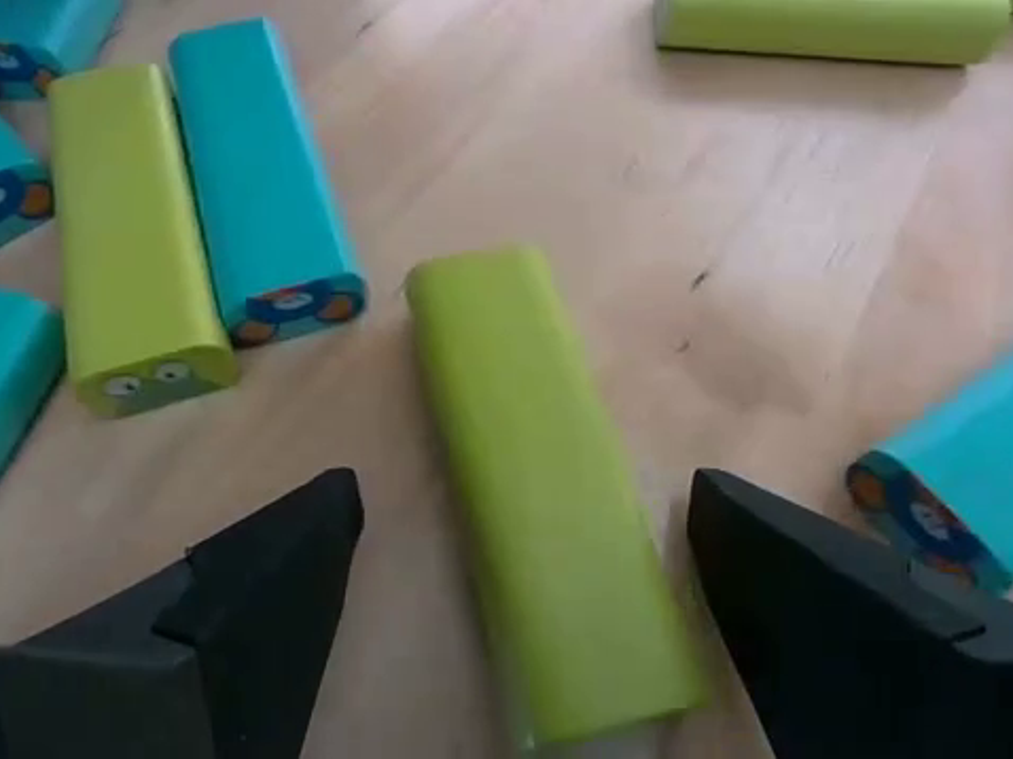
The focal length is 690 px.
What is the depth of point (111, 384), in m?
0.105
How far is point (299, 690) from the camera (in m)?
0.082
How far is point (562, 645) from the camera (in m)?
0.086
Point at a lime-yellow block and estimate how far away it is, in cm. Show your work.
Pixel: (149, 352)
Endpoints: (64, 253), (196, 221)
Span in the image = sqrt((196 - 64)**2 + (253 - 221)**2) = 136 px
Real span ~ 2.2 cm
Depth = focal length * real span / span in the image = 690 * 2.2 / 136 = 11.2 cm
